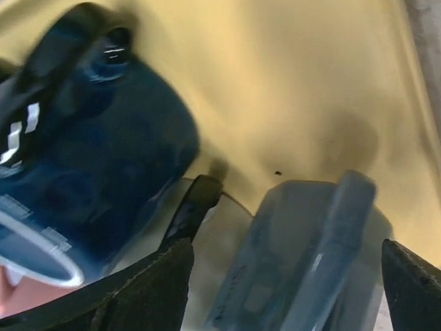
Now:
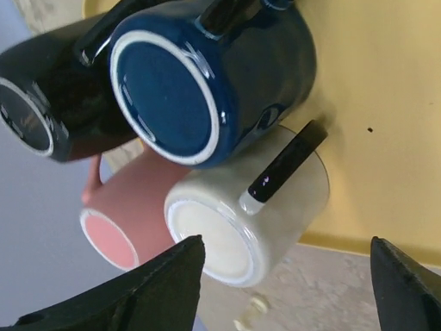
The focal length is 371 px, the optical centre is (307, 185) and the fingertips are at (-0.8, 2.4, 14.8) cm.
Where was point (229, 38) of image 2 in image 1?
[37, 157]
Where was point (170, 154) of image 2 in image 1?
[48, 281]
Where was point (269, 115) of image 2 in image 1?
[133, 218]
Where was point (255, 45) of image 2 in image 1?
[85, 145]
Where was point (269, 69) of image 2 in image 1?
[116, 164]
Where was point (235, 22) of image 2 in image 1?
[46, 127]
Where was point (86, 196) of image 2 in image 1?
out of view
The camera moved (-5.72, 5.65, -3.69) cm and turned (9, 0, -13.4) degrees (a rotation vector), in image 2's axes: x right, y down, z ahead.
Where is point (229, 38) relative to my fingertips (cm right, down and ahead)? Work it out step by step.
In image 1: (37, 157)
Lens distortion: small
Without the rotation = (37, 157) rotated by (-9, 0, 13.4) degrees = (47, 154)
Parallax in x = 47 - 229 = -182 px
Pixels from centre = 47 - 307 = -260 px
Depth = (focal length · move right - pixels from centre · move ahead) / parallax = (371 · (-5.72) - (-260) · (-3.69)) / (-182) = (-2122.12 - 959.4) / (-182) = -3081.52 / (-182) = 16.9 cm
Right of the camera = (x - centre x) · depth / focal length = (229 - 307) · 16.9 / 371 = -3.6 cm
Down from the camera = (y - centre y) · depth / focal length = (38 - 185) · 16.9 / 371 = -6.7 cm
Offset = (right, down, depth) - fingertips = (-3.6, -6.7, 16.9) - (-0.8, 2.4, 14.8) = (-2.8, -9.1, 2.1) cm
Between the fingers? no
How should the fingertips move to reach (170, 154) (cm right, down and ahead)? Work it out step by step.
In image 1: (48, 281)
Lens distortion: small
Without the rotation = (48, 281) rotated by (-9, 0, 13.4) degrees = (15, 279)
Parallax in x = 15 - 170 = -155 px
Pixels from centre = 15 - 307 = -292 px
Depth = (focal length · move right - pixels from centre · move ahead) / parallax = (371 · (-5.72) - (-292) · (-3.69)) / (-155) = (-2122.12 - 1077.48) / (-155) = -3199.6 / (-155) = 20.6 cm
Right of the camera = (x - centre x) · depth / focal length = (170 - 307) · 20.6 / 371 = -7.6 cm
Down from the camera = (y - centre y) · depth / focal length = (154 - 185) · 20.6 / 371 = -1.7 cm
Offset = (right, down, depth) - fingertips = (-7.6, -1.7, 20.6) - (-0.8, 2.4, 14.8) = (-6.8, -4.1, 5.8) cm
Between the fingers? no
